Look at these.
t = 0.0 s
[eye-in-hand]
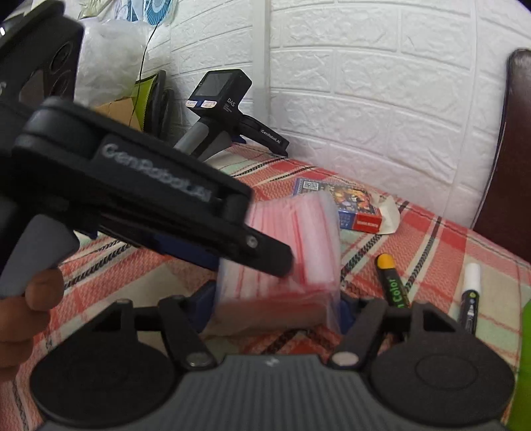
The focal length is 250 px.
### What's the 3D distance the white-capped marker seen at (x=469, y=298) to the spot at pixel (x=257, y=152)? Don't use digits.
three hundred sixty-nine millimetres

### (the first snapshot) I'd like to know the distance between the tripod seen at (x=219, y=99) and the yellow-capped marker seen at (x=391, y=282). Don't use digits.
two hundred ninety-nine millimetres

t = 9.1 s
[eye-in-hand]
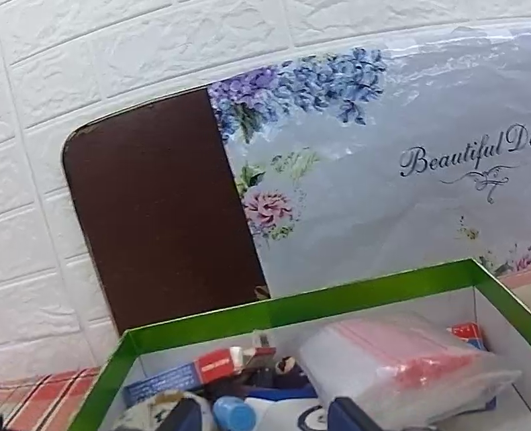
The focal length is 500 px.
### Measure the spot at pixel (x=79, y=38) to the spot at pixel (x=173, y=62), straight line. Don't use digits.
one hundred nine millimetres

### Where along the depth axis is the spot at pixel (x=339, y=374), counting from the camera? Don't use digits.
two hundred sixty-one millimetres

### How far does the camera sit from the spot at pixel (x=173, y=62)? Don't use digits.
four hundred eighty-eight millimetres

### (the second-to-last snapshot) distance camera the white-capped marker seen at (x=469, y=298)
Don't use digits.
one hundred thirty-seven millimetres

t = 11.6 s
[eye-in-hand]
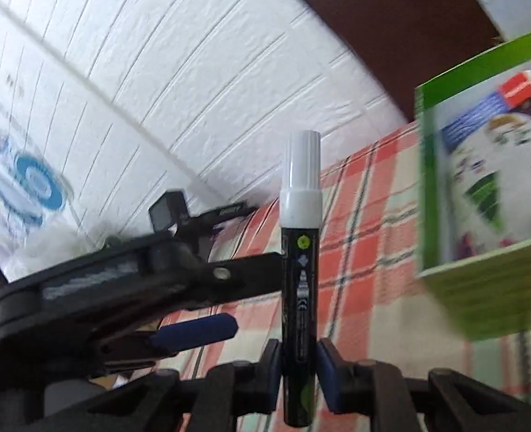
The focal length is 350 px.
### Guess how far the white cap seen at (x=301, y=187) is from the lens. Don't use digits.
one hundred twelve millimetres

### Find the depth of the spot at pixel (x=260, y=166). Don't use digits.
five hundred ninety-two millimetres

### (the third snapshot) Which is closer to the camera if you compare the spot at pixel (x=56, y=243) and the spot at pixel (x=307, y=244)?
the spot at pixel (x=307, y=244)

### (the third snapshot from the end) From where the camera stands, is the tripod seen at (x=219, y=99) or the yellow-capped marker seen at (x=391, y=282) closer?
the yellow-capped marker

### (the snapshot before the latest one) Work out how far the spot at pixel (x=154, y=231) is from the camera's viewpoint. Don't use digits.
four hundred ninety-nine millimetres

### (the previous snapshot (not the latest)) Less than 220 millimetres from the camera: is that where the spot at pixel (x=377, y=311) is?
no

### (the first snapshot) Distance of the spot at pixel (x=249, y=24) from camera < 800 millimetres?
yes

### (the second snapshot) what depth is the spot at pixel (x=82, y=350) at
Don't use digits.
five hundred forty-three millimetres

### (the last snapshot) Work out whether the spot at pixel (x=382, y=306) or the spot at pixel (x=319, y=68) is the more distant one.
the spot at pixel (x=319, y=68)

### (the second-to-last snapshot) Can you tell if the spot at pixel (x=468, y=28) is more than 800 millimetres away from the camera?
no

